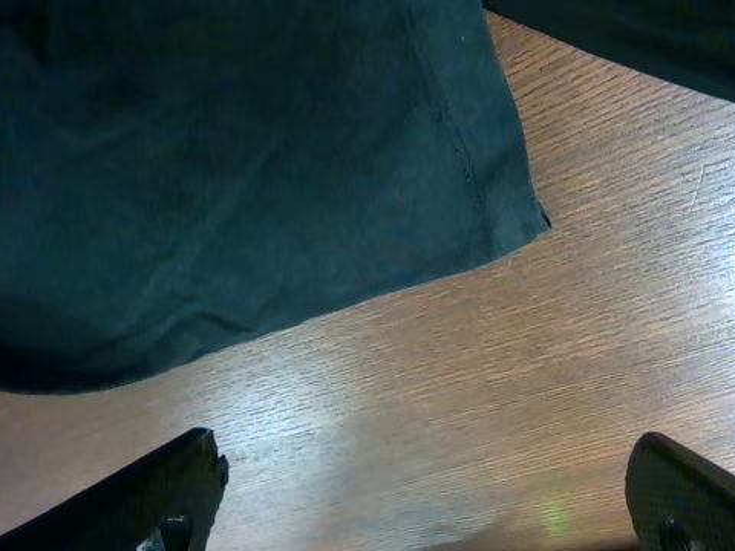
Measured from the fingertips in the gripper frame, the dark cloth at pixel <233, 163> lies 3.0 inches to the left, 1.2 inches up and 4.9 inches forward.
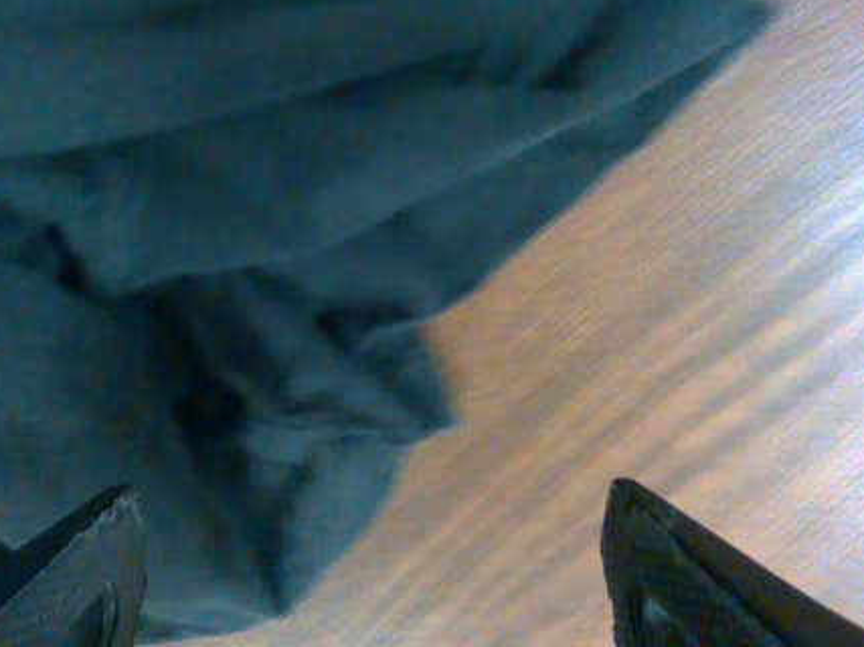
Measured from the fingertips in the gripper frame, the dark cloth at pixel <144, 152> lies 2.4 inches to the left, 1.1 inches up and 3.9 inches forward.
